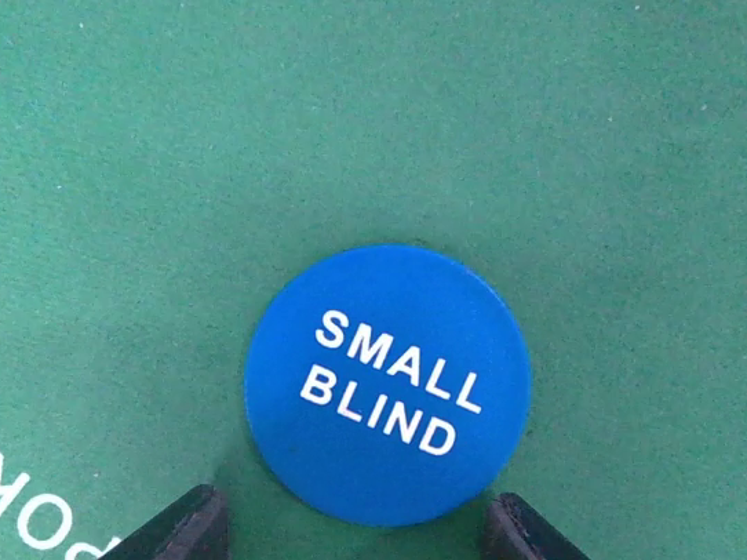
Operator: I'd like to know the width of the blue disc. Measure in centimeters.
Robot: 4.8
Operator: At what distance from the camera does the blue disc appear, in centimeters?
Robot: 9.1
